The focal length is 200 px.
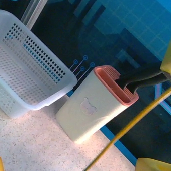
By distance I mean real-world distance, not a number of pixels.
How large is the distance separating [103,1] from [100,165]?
0.52 metres

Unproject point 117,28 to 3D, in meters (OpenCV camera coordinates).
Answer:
(0.103, -0.184, 0.659)

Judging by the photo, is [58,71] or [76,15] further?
[76,15]

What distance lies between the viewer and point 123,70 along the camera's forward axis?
27.01 inches

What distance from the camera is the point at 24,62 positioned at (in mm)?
659

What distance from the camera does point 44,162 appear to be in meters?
0.46

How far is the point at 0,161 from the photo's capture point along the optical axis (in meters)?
0.09

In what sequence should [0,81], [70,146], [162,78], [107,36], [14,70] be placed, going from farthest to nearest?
1. [107,36]
2. [14,70]
3. [70,146]
4. [162,78]
5. [0,81]

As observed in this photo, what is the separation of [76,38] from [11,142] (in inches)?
17.33

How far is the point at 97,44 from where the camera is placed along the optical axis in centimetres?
70.0

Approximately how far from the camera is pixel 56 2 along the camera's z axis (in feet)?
2.36

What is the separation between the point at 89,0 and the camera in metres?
0.67

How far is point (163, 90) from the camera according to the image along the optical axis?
0.65m

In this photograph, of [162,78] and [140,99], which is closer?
[162,78]

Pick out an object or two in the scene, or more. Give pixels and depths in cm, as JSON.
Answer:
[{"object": "pink-topped holder", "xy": [93, 105], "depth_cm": 51.5}]

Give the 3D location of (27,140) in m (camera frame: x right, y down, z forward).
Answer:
(-0.145, 0.138, 0.474)

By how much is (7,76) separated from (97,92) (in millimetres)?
283

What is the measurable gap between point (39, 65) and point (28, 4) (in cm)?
25.1
